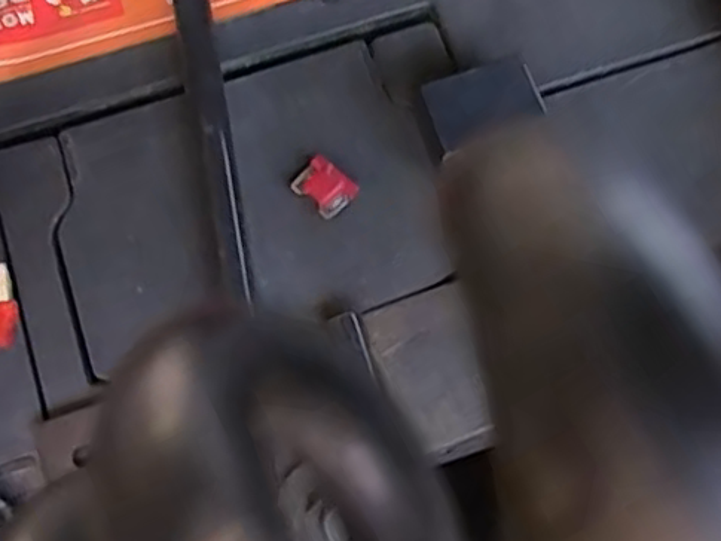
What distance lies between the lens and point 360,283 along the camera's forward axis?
6.54 inches

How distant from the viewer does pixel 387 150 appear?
175mm

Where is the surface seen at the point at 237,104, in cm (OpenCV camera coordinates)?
(-2.6, -3.5, 17.6)

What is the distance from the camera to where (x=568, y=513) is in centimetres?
16.0

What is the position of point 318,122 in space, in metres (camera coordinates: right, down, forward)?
(-0.009, -0.031, 0.176)

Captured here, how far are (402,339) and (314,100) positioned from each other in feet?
0.179

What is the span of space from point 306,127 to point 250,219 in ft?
0.081

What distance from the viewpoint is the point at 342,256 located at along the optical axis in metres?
0.167

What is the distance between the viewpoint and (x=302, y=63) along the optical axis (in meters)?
0.181

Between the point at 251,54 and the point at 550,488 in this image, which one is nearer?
the point at 550,488

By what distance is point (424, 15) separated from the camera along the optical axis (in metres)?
0.183

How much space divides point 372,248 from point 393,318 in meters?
0.015

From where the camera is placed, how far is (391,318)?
0.164 meters

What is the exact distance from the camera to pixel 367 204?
17.1 cm

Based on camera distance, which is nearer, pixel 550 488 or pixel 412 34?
pixel 550 488

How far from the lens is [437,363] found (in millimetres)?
162

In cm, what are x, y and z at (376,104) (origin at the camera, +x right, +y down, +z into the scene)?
(0.3, -3.5, 17.8)

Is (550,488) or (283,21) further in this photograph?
(283,21)

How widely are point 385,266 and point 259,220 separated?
0.027m
